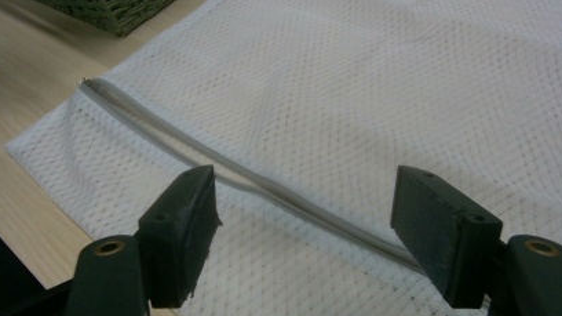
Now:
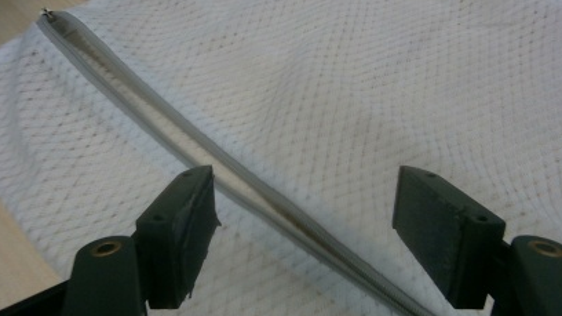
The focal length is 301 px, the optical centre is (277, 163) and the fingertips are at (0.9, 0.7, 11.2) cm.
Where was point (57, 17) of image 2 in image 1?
[92, 82]
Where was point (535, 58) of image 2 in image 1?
[450, 59]
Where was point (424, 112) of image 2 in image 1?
[373, 109]
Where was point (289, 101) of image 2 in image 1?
[269, 115]
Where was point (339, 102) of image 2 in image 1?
[306, 111]
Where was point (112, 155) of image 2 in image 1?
[144, 172]
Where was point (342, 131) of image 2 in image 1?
[311, 131]
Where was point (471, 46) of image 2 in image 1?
[403, 57]
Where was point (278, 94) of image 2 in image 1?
[261, 112]
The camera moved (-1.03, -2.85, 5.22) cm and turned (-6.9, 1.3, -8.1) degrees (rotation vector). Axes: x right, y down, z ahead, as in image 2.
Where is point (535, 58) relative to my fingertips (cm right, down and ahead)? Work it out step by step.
Match in image 1: (450, 59)
Lens distortion: small
With the camera's turn undone = (450, 59) rotated by (6.9, -1.3, 8.1) degrees = (464, 45)
Disparity in x = 464 − 535 = -71 px
Pixels from centre = 464 − 277 = 187 px
Depth = (focal length × move right − pixels from centre × move ahead) / disparity = (301 × (-1.03) − 187 × 5.22) / (-71) = (-310.03 − 976.14) / (-71) = -1286.17 / (-71) = 18.1 cm
Right of the camera ≈ 15.7 cm
Down from the camera ≈ -6.4 cm
From the fingertips = (right, down, depth) − fingertips = (15.7, -6.4, 18.1) − (0.9, 0.7, 11.2) = (14.8, -7.1, 6.9) cm
Would the fingertips close on that exact spot? no
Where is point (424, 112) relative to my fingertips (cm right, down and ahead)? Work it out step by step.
Match in image 1: (373, 109)
Lens distortion: small
With the camera's turn undone = (373, 109) rotated by (6.9, -1.3, 8.1) degrees = (377, 85)
Disparity in x = 377 − 424 = -47 px
Pixels from centre = 377 − 277 = 100 px
Depth = (focal length × move right − pixels from centre × move ahead) / disparity = (301 × (-1.03) − 100 × 5.22) / (-47) = (-310.03 − 522) / (-47) = -832.03 / (-47) = 17.7 cm
Right of the camera = (x − centre x) × depth / focal length = (424 − 277) × 17.7 / 301 = 8.6 cm
Down from the camera = (y − centre y) × depth / focal length = (112 − 163) × 17.7 / 301 = -3.0 cm
From the fingertips = (right, down, depth) − fingertips = (8.6, -3.0, 17.7) − (0.9, 0.7, 11.2) = (7.7, -3.7, 6.5) cm
Would the fingertips close on that exact spot? no
